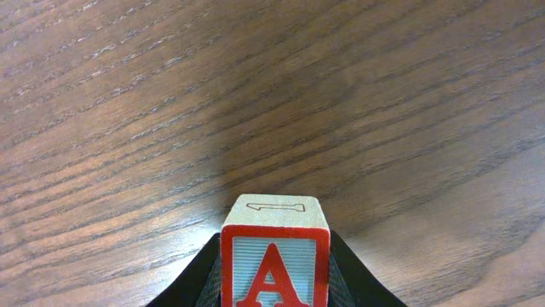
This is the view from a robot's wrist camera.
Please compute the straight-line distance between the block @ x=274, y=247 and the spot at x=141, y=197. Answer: 6.1 cm
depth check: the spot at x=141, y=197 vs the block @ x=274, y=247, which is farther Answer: the spot at x=141, y=197
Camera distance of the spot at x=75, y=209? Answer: 11.0 cm
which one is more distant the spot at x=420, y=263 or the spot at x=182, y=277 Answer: the spot at x=420, y=263
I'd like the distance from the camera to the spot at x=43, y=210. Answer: 11.1 cm
